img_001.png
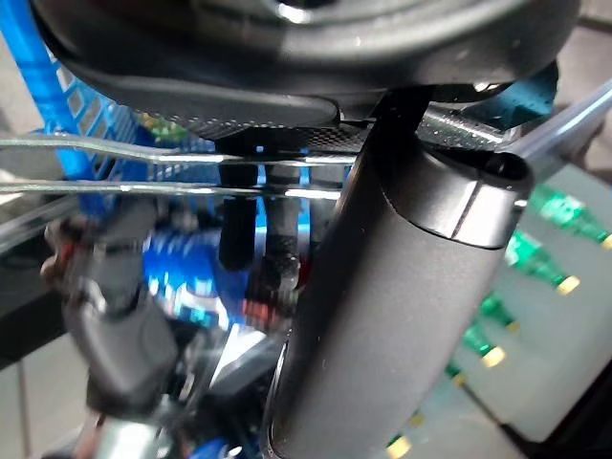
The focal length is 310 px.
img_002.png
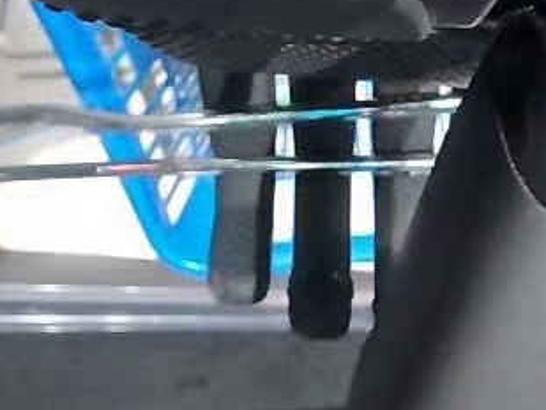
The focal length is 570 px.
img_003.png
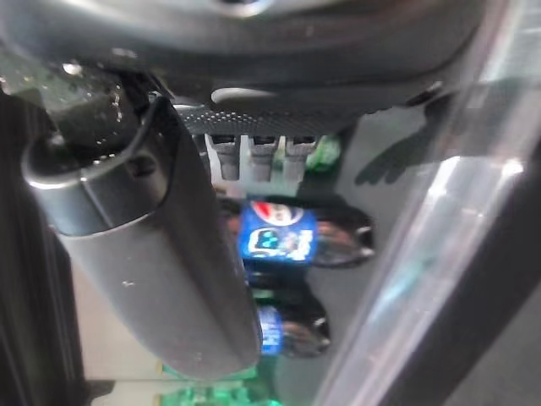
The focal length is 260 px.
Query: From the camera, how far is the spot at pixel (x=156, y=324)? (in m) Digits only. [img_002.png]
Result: 0.632
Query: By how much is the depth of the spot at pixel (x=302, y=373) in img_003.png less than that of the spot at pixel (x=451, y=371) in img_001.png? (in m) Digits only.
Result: 0.296
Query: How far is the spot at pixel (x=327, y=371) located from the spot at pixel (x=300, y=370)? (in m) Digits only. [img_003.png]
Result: 0.038
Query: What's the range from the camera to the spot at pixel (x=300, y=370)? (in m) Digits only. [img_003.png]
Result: 0.364
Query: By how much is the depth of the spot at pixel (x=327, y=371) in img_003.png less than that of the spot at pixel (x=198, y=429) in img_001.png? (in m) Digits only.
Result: 0.110
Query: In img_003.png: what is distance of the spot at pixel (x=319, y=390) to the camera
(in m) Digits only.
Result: 0.352
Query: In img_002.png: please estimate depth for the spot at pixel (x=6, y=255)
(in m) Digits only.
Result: 0.720
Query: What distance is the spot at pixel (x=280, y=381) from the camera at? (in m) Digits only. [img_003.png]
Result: 0.365
